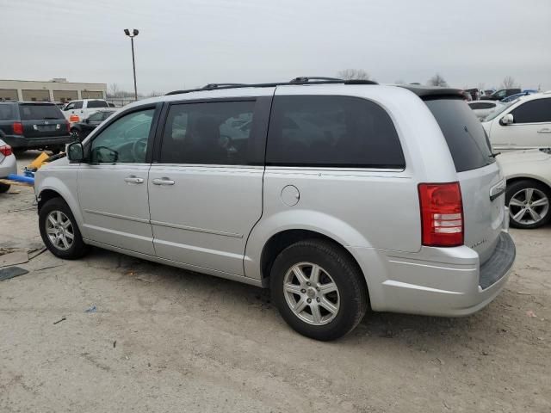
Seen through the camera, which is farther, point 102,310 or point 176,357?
point 102,310

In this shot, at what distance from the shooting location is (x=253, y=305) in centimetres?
391

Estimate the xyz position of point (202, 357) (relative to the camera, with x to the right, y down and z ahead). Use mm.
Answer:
(-506, 1051, 3107)

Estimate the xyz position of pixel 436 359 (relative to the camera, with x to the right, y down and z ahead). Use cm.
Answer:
(110, 105, 307)

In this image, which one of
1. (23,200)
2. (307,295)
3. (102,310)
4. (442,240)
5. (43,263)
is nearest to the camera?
(442,240)

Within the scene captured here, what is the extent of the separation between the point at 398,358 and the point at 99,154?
3.38m

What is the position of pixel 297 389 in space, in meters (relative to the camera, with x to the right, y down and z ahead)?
(0.14, 1.13, 2.76)

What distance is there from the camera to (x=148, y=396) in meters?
2.70

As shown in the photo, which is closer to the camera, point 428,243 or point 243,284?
point 428,243

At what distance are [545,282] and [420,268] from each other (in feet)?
7.53

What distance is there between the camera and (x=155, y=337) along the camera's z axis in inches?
133

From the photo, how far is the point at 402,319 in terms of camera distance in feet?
11.9

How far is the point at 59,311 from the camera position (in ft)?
12.5

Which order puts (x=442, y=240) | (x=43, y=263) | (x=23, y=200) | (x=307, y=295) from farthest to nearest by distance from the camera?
1. (x=23, y=200)
2. (x=43, y=263)
3. (x=307, y=295)
4. (x=442, y=240)

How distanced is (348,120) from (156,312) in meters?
2.25

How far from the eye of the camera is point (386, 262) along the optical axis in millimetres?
2844

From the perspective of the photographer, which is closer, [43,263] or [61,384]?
[61,384]

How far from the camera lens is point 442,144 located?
8.97 ft

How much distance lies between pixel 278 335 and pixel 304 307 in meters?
0.32

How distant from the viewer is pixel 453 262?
266cm

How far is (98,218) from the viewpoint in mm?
4512

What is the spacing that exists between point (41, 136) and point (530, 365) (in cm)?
1373

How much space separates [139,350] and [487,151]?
9.71 ft
